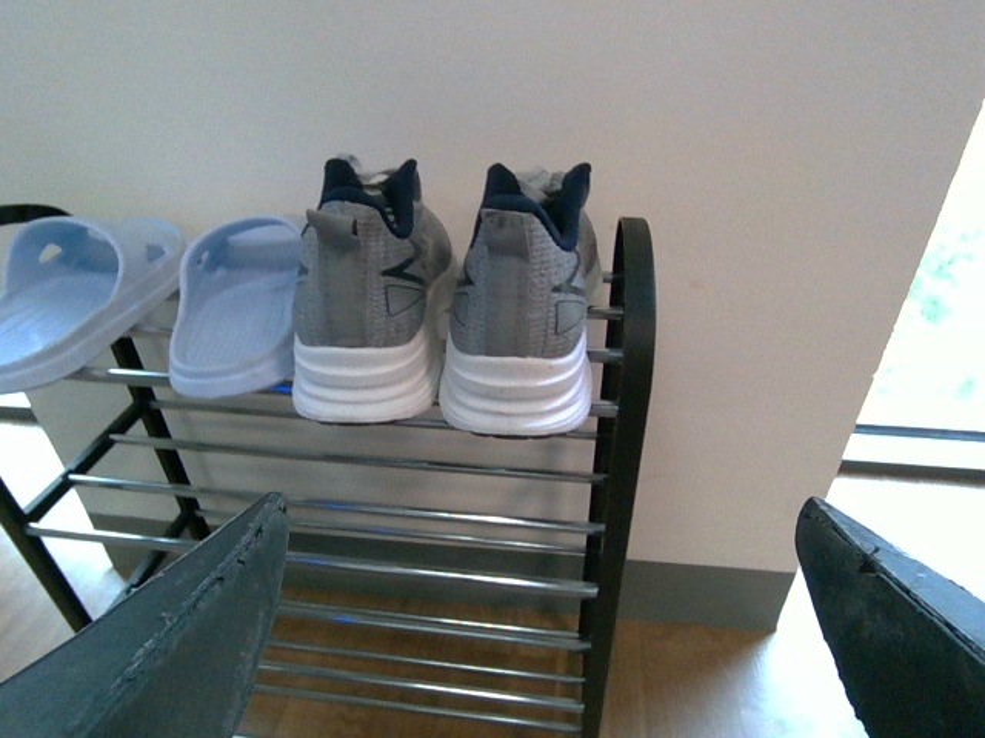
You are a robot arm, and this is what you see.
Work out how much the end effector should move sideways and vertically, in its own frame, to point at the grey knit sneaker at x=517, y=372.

Right by 0.004 metres, down by 0.078 metres.

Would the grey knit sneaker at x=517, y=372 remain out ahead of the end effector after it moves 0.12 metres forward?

Yep.

